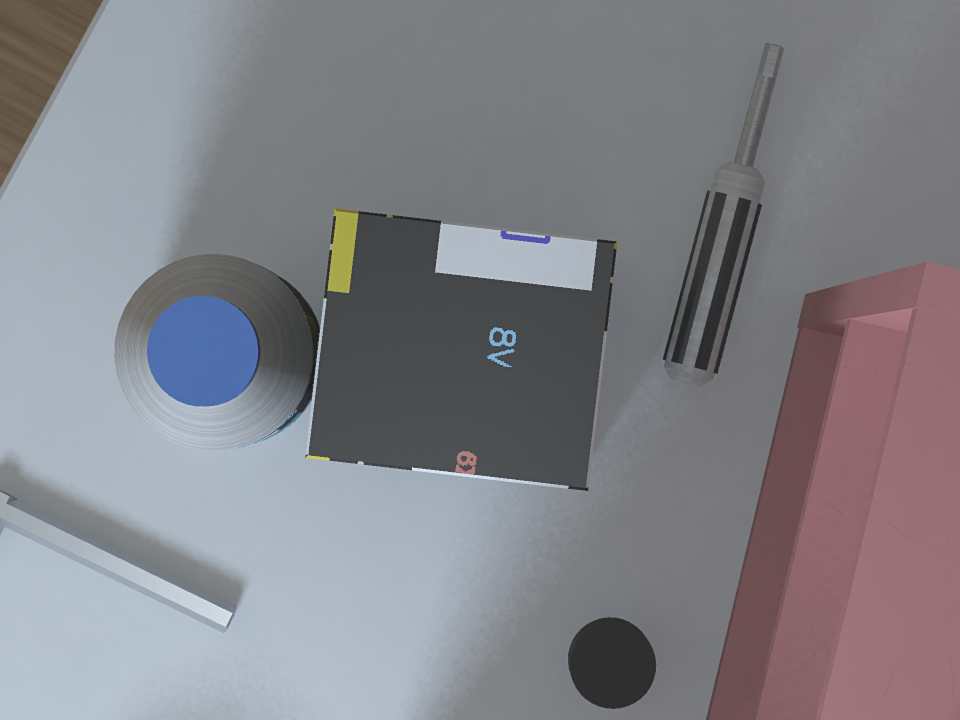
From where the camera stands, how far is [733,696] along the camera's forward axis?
1181mm

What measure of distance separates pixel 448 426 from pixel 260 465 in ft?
0.442

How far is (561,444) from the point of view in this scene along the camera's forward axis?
1071 millimetres

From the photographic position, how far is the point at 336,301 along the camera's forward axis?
107.1cm

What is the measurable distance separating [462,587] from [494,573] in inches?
0.42

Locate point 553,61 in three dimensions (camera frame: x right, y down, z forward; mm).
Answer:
(22, -91, 1193)

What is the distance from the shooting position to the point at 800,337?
1.182 meters

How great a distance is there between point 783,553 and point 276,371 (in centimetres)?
18.6

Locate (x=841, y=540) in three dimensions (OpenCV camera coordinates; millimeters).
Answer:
(95, 47, 1026)

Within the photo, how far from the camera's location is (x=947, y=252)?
1192 millimetres

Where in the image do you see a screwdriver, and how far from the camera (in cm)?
(721, 246), 117.6 cm

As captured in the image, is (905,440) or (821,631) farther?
(821,631)

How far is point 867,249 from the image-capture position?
1.192 metres

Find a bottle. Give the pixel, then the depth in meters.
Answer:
(217, 352), 1.056 meters

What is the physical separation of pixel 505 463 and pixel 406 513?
126 mm

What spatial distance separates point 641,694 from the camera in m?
1.166

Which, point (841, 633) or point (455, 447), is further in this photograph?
point (455, 447)

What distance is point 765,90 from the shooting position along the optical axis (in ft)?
3.876

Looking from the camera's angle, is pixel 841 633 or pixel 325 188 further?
pixel 325 188
